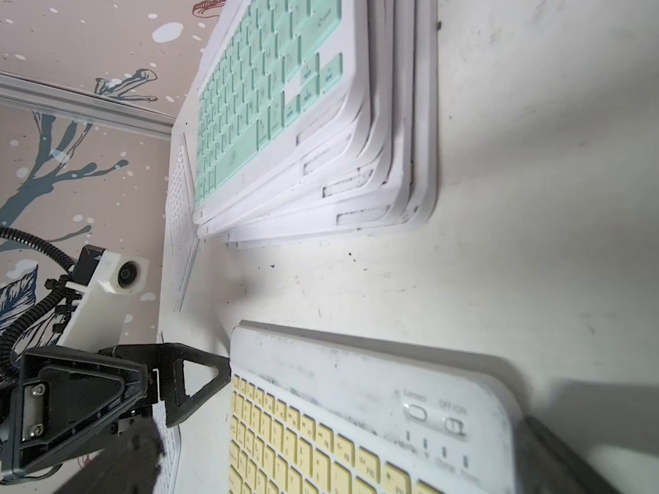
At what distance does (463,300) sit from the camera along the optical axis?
12.0 cm

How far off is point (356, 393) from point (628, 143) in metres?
0.122

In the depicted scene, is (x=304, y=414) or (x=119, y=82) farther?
(x=119, y=82)

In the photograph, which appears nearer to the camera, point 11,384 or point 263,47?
point 263,47

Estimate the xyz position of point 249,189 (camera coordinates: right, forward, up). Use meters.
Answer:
(-0.047, 0.210, 0.032)

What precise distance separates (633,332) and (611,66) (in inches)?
2.40

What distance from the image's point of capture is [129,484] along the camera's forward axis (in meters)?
0.086

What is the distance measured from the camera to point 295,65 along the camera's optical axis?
15.7cm

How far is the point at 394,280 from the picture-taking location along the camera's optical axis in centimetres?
14.9

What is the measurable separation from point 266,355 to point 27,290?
2.131 ft

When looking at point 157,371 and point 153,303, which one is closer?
point 157,371

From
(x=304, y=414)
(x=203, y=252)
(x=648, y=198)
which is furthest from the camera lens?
(x=203, y=252)

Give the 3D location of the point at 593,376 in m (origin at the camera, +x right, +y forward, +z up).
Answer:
(0.065, 0.088, -0.030)

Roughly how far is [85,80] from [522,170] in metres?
0.783

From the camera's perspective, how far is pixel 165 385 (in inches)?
12.73

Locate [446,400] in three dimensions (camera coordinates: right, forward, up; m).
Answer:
(0.037, 0.116, -0.046)

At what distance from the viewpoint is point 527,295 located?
103 millimetres

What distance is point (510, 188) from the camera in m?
0.108

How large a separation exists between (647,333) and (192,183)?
52.4cm

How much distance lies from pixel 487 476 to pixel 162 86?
2.437ft

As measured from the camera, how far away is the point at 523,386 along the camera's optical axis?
0.102m

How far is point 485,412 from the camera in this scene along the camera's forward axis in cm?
10.4

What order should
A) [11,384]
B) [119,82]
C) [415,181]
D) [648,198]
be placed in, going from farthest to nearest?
[119,82] > [11,384] > [415,181] > [648,198]
